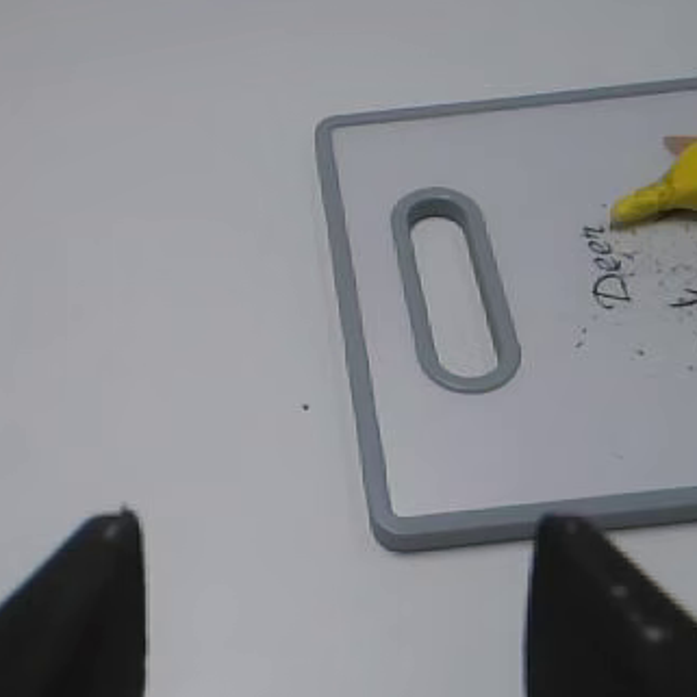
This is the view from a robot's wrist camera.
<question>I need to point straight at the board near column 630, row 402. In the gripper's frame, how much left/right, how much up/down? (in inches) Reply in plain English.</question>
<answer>To center the board near column 630, row 402 on the tool axis, the gripper moves 4.5in right and 3.9in down.</answer>
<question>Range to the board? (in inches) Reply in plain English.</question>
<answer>The estimated depth of the board from the camera is 15.7in.</answer>
